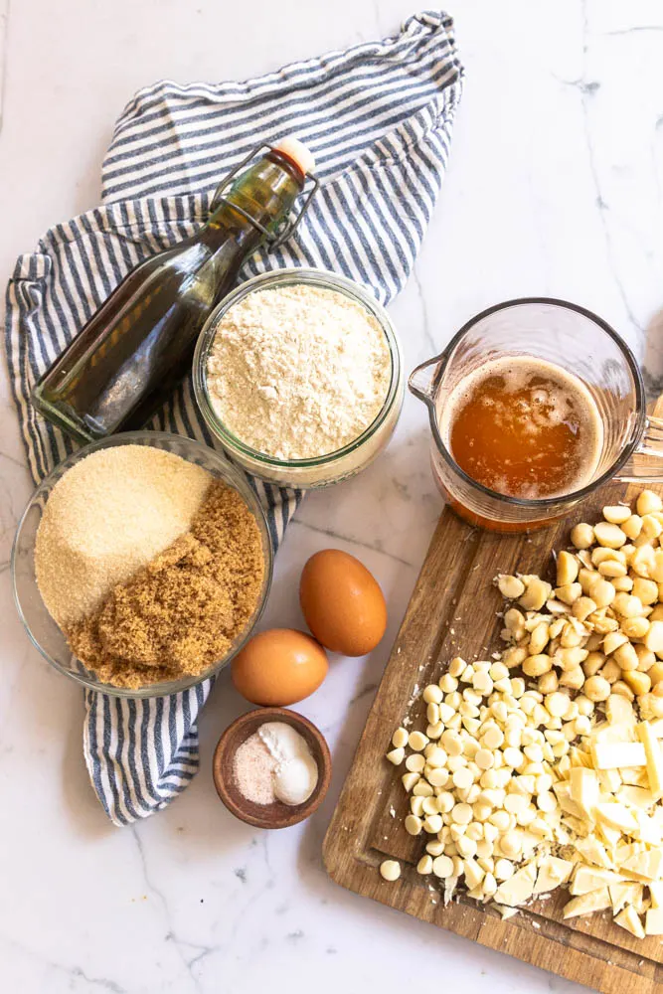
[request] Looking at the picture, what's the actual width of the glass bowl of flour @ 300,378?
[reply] 0.109 meters
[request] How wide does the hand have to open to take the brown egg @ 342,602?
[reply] 0.042 meters
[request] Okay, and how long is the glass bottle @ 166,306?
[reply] 0.191 meters
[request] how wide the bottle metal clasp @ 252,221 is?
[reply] 0.047 meters
